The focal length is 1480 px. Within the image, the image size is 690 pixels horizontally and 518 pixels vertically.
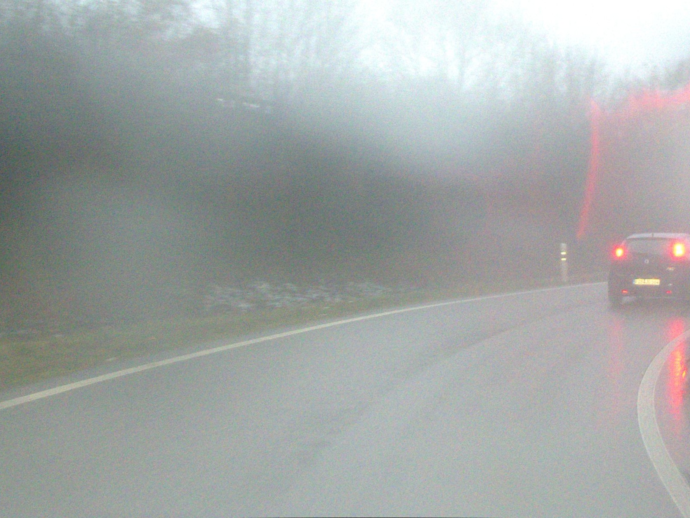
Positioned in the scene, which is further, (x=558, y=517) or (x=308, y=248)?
(x=308, y=248)

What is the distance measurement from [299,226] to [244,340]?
21.1 m

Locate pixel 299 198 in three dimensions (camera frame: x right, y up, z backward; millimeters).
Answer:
(-1216, 1586, -39037)

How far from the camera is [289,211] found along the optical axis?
36399mm

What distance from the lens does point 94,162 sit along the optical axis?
28514mm

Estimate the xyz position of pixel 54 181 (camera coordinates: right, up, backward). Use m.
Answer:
(-5.52, 1.46, -28.12)

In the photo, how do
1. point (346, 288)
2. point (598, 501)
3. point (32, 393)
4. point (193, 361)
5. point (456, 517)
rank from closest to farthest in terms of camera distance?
point (456, 517), point (598, 501), point (32, 393), point (193, 361), point (346, 288)

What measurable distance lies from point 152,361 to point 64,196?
1311 centimetres

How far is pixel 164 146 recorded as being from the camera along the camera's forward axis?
32.6m

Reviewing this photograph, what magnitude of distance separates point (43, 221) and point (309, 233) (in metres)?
12.2

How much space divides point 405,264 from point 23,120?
18.5 m

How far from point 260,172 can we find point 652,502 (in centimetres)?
2740

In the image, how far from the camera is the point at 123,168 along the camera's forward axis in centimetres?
2864

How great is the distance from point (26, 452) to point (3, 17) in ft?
68.9

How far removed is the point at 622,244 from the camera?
28.0m

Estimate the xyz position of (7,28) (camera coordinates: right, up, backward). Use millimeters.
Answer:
(-6548, 4446, -28746)

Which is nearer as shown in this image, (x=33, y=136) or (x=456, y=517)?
(x=456, y=517)

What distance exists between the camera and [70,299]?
1045 inches

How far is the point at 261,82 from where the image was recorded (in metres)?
38.0

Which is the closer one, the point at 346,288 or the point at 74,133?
the point at 74,133

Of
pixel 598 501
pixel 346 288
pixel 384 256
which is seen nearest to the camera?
pixel 598 501

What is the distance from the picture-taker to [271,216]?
118 feet

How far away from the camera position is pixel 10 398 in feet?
39.3
